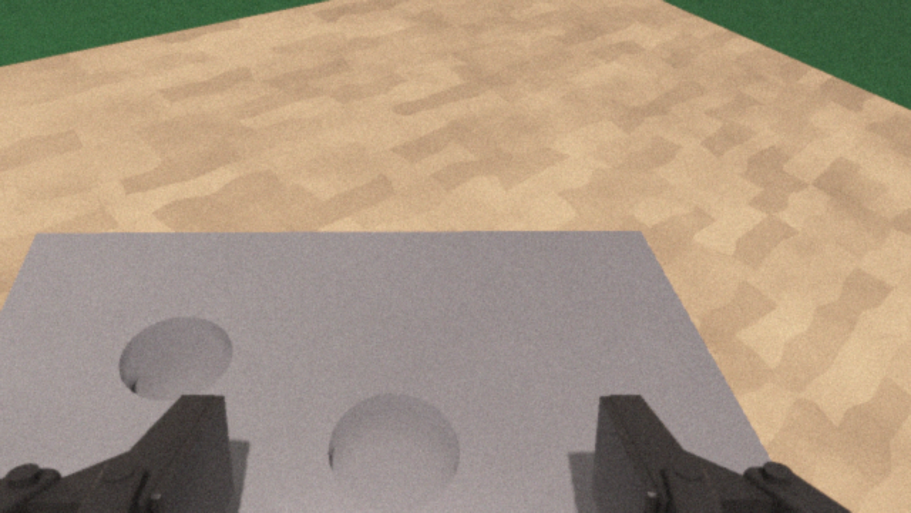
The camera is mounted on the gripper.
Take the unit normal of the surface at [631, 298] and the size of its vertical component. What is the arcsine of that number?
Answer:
90 degrees.
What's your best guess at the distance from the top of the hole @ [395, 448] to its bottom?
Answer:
1 centimeter.
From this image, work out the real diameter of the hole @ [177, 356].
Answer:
3 centimeters.
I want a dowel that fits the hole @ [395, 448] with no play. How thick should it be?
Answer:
3 centimeters.
